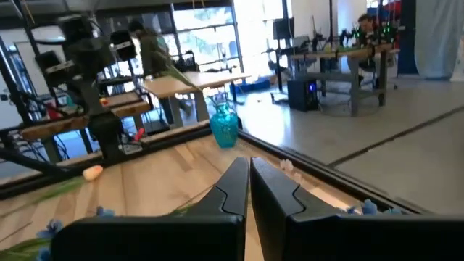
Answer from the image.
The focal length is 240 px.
[request] From the wrist camera view, how far is the blue sprig at pixel (42, 235) from the fingertips? No need to be exact. Spell it out.
[reply] Forty-three centimetres
